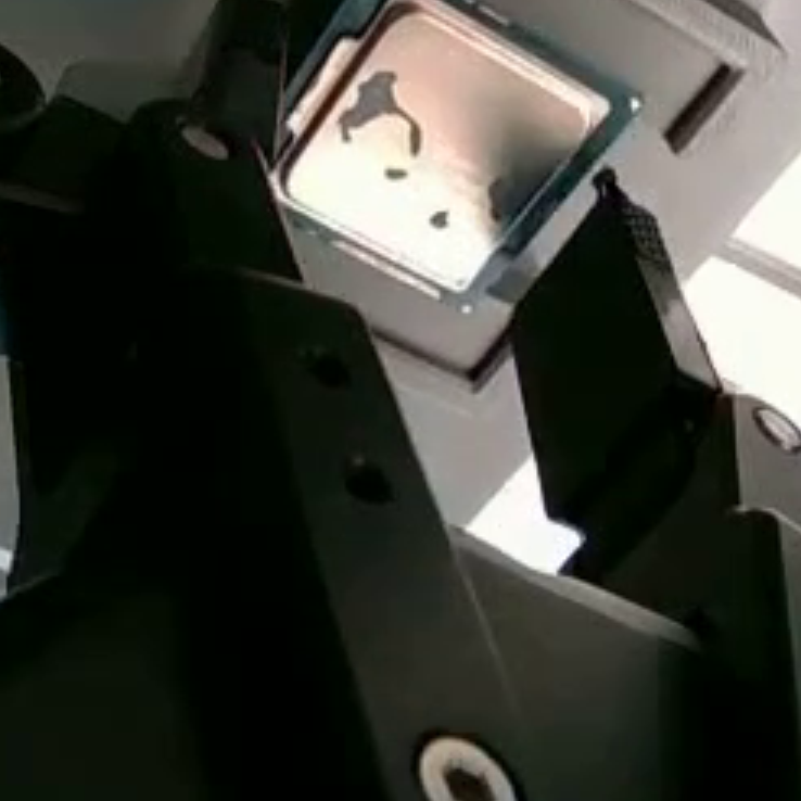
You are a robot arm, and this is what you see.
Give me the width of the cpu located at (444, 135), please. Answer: ~36 mm.
